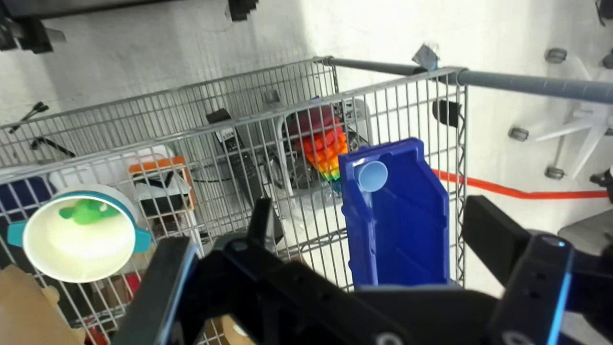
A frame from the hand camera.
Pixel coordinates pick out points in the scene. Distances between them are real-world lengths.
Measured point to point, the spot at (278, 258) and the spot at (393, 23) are 133.7cm apart.
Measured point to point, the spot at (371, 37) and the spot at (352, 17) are 10.3cm apart.
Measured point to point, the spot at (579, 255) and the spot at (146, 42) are 116.4cm apart.
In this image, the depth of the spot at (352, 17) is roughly 122.2cm.
